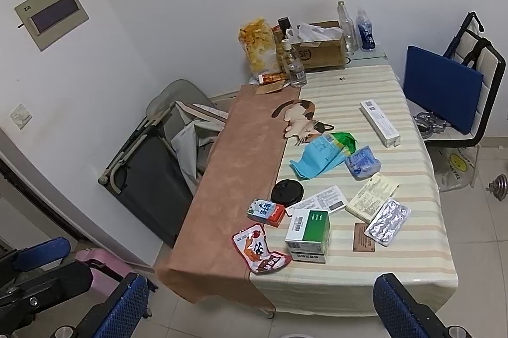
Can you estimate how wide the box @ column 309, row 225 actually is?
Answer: 81 mm
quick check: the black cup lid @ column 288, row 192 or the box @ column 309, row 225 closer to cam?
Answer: the box
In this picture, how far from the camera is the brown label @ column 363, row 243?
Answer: 561 mm
